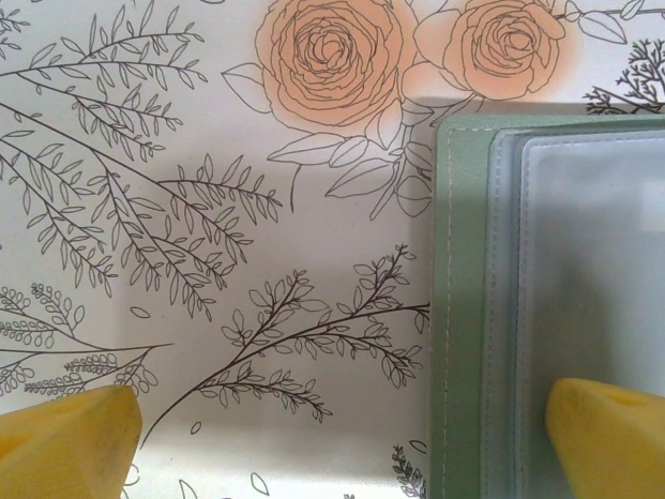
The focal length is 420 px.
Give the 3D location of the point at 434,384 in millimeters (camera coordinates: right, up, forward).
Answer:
(24, -32, 97)

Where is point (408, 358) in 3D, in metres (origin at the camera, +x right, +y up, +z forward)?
(0.019, -0.027, 0.104)

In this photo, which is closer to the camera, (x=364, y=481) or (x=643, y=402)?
(x=643, y=402)

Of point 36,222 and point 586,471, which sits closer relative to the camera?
point 586,471

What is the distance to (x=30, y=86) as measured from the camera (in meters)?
0.112

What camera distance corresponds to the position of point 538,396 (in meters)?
0.094

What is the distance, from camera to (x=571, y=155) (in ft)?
0.292

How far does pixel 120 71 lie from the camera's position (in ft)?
0.359

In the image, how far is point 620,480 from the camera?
71 mm

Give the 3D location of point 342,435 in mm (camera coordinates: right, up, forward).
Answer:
(2, -47, 106)

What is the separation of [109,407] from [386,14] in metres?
0.108

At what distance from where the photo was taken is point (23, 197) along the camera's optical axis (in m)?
0.113

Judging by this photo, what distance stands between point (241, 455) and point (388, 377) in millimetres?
44

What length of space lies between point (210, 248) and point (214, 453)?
0.054m

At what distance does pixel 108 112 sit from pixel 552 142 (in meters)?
0.109

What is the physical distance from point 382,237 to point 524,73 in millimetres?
52

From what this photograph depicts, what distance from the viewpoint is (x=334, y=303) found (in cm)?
10.5

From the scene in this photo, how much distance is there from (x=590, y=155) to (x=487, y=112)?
0.025 metres

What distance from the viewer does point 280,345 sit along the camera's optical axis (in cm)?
10.7

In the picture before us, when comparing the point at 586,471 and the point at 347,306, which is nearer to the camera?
the point at 586,471

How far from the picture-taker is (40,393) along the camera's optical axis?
0.114 meters
